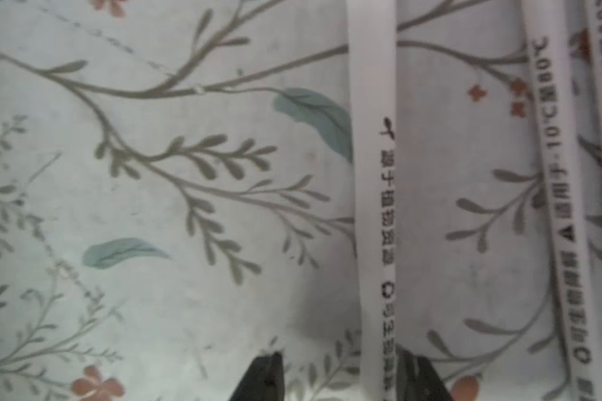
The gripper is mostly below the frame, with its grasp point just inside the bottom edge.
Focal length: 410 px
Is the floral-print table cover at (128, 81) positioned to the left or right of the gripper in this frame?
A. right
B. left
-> B
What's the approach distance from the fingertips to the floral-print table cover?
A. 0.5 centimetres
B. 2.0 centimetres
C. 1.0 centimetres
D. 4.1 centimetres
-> D
